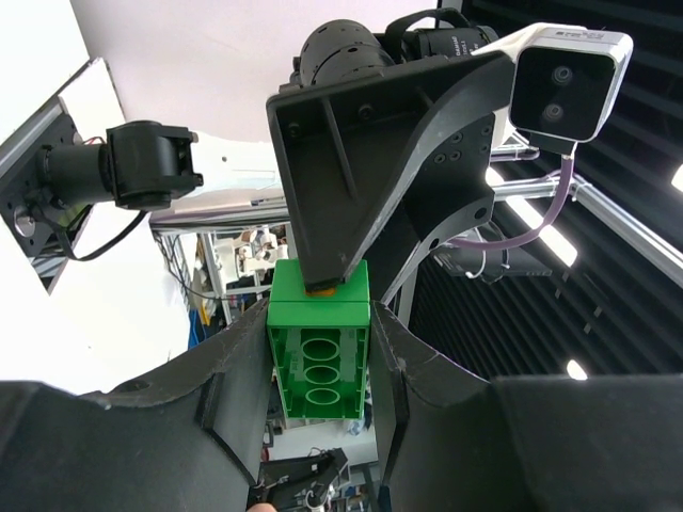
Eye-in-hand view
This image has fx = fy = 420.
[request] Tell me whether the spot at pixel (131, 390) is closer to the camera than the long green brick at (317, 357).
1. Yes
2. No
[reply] 1. Yes
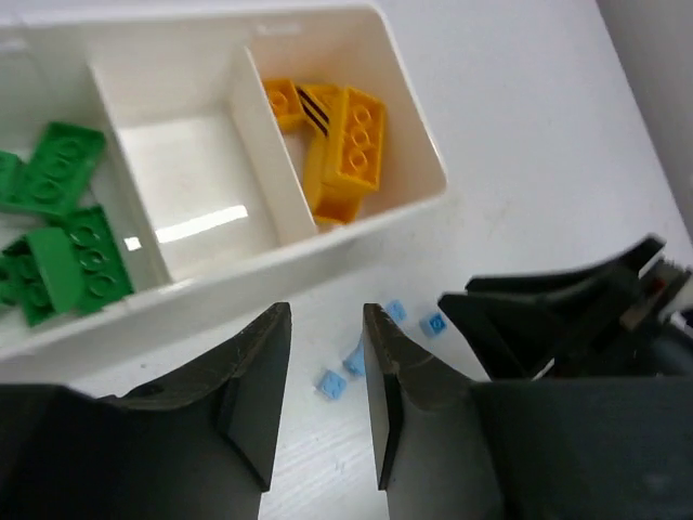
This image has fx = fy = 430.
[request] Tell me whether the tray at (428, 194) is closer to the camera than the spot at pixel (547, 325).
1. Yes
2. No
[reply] 2. No
